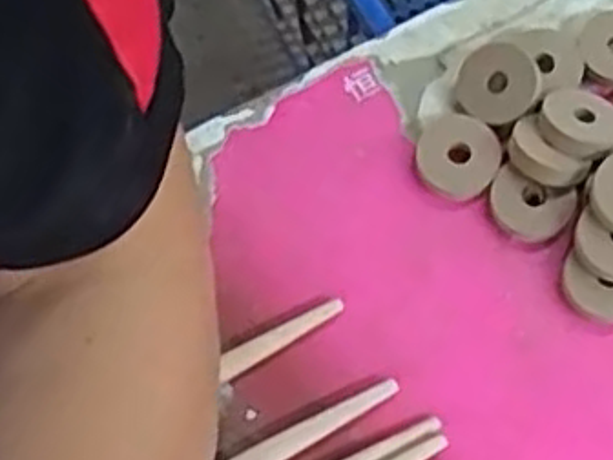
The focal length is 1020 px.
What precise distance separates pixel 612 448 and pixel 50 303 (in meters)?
0.212

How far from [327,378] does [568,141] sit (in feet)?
0.441

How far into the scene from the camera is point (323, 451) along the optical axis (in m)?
0.395

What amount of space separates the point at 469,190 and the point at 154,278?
14.3 cm

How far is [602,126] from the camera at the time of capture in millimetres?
411

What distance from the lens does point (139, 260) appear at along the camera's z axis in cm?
34.0

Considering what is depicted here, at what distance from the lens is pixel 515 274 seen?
16.36 inches

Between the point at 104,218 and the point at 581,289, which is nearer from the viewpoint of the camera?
the point at 104,218

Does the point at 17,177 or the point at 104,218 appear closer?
the point at 17,177

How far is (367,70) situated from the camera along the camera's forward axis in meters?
0.448

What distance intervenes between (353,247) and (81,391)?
134mm

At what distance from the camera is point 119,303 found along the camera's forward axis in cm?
33.6

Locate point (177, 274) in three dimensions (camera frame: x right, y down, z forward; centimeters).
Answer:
(-4.2, 1.4, 35.2)

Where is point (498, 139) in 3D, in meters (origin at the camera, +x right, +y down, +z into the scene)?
(0.081, -0.038, 0.424)

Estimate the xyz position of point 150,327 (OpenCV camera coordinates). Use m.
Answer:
(-0.049, 0.031, 0.342)

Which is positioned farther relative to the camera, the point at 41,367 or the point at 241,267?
the point at 241,267

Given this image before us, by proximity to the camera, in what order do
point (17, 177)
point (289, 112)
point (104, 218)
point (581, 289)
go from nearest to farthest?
point (17, 177) < point (104, 218) < point (581, 289) < point (289, 112)

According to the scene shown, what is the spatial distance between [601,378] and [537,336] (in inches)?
1.17

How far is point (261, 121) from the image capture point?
0.446 m

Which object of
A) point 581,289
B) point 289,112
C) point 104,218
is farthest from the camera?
point 289,112

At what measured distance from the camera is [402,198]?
16.98 inches

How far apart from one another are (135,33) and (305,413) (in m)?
0.173

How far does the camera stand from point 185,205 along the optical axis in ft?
1.158
